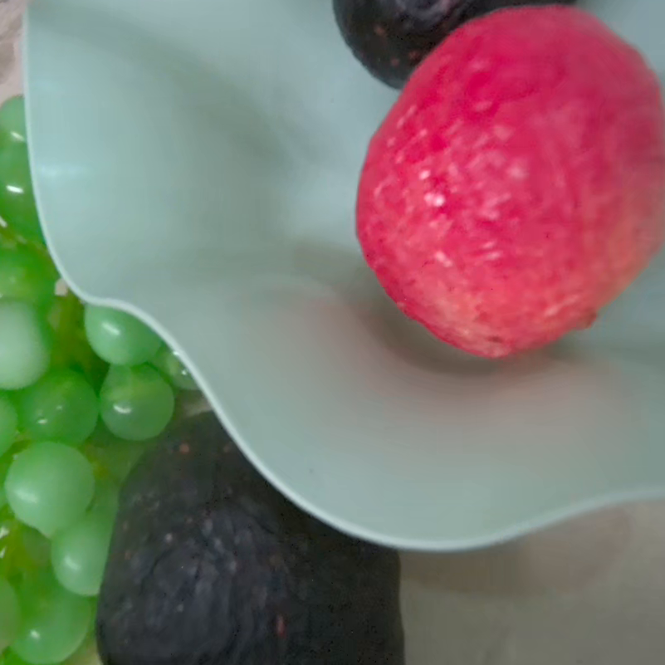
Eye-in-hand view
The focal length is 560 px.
Q1. Sliding the red apple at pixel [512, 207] straight sideways out of the frame, which way is the longer trip, right or left?
A1. left

Q2. With pixel x increasing to the right, is the image centre's x minus the red apple's x-coordinate negative or positive?
A2. negative

